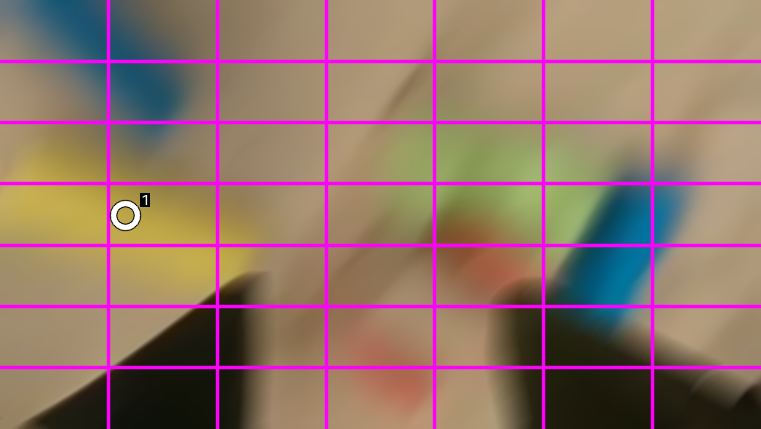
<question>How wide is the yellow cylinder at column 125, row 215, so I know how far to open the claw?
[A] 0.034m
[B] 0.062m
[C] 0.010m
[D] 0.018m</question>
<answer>[A] 0.034m</answer>
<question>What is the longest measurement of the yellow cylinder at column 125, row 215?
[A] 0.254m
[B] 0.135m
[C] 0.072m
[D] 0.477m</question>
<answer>[C] 0.072m</answer>
